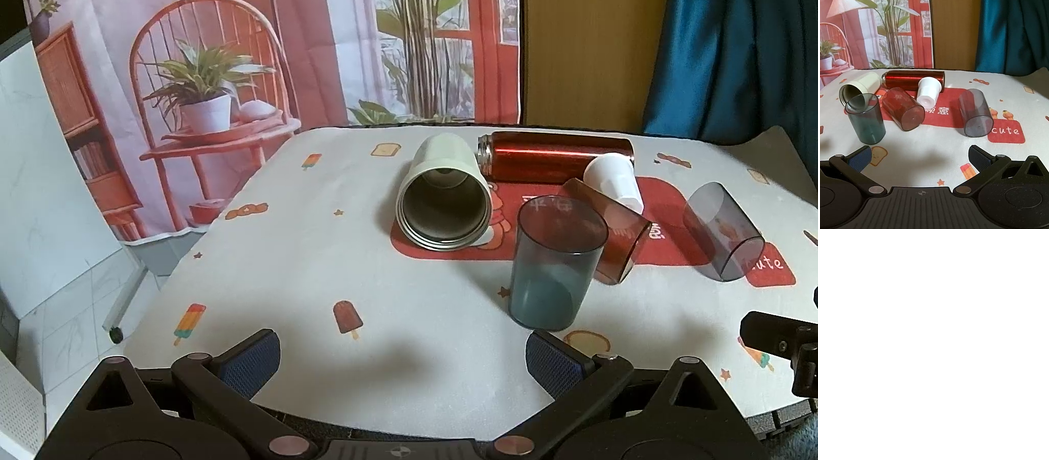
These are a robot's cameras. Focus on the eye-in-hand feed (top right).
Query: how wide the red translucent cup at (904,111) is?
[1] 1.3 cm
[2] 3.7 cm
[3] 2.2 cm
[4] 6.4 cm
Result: 4
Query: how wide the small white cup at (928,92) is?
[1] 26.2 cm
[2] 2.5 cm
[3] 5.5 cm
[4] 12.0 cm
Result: 3
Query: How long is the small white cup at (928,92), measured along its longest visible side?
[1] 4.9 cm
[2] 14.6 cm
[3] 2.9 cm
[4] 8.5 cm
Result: 4
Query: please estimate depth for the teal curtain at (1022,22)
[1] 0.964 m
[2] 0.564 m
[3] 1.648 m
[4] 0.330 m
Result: 4
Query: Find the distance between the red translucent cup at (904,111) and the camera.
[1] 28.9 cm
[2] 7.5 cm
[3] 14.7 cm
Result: 1
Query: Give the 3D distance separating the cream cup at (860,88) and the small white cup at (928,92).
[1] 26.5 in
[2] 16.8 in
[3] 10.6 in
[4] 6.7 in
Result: 4
